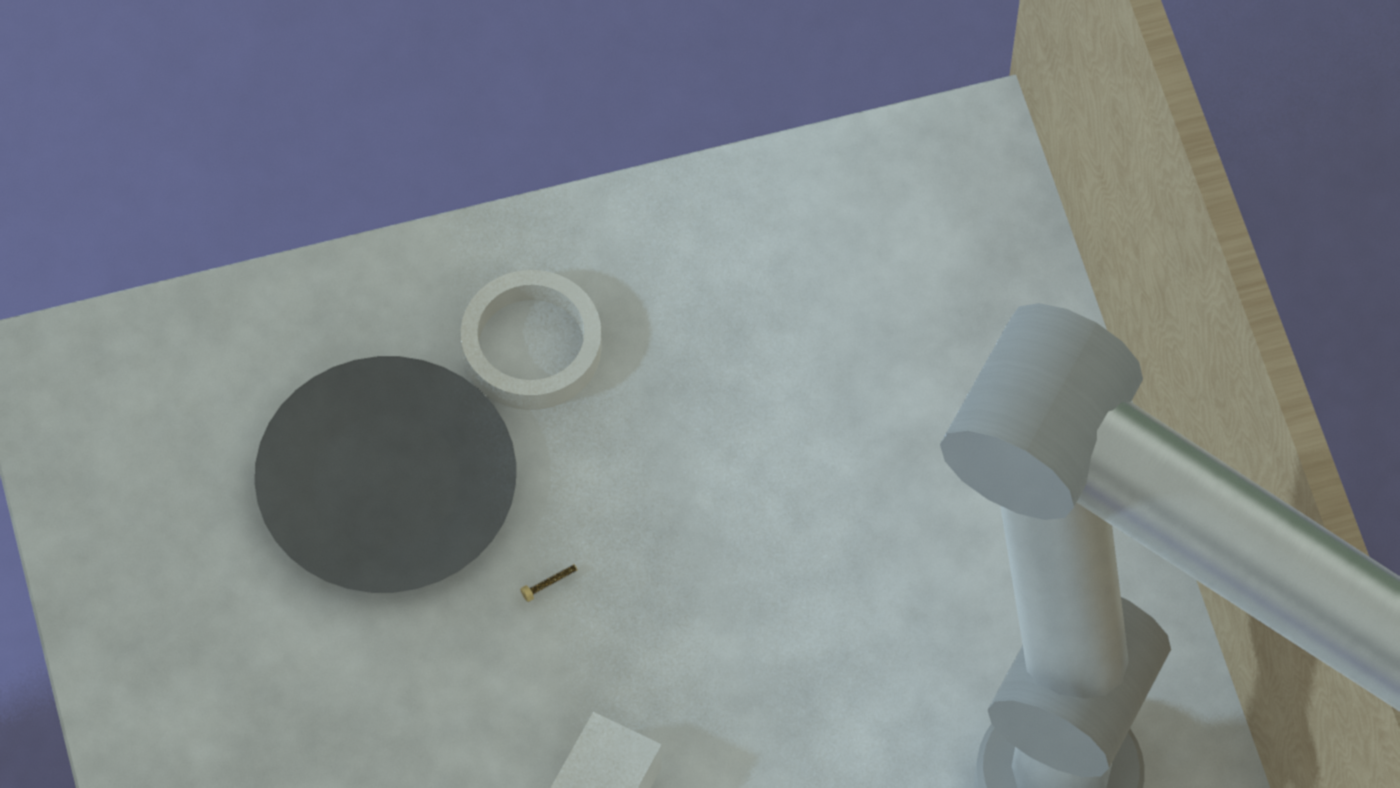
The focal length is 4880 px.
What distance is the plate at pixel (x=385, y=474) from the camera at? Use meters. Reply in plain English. I'd estimate 3.43 m.
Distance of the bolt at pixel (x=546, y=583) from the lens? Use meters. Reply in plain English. Somewhere near 3.40 m.
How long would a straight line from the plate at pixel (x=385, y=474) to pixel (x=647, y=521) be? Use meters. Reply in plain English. The distance is about 0.19 m.
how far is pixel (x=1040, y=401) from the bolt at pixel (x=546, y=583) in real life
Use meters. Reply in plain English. It's about 0.66 m.
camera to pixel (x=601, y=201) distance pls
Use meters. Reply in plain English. It's roughly 3.54 m from the lens.
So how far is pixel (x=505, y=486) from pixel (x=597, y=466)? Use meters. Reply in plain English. 0.07 m
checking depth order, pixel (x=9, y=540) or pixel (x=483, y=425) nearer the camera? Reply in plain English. Going with pixel (x=483, y=425).
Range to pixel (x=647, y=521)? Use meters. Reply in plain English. I'd say 3.43 m.
